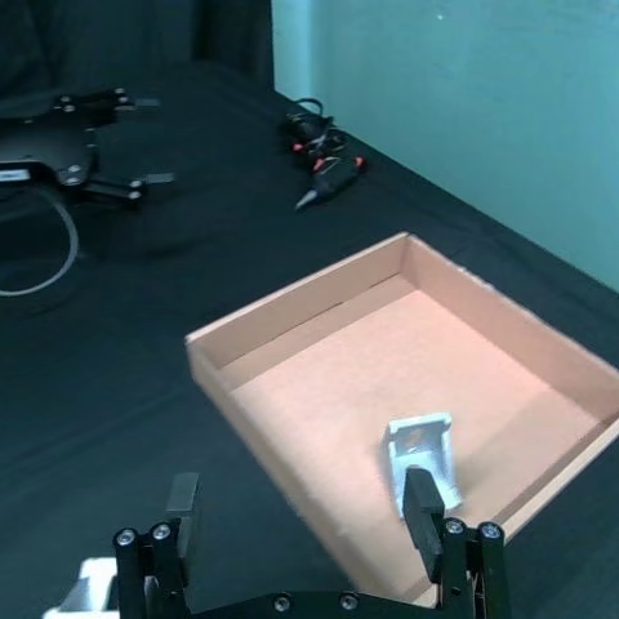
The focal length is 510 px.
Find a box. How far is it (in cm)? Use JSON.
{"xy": [392, 334], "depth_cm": 38.0}
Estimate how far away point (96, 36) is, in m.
0.797
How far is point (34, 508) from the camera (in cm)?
28.6
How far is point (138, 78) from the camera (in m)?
0.759
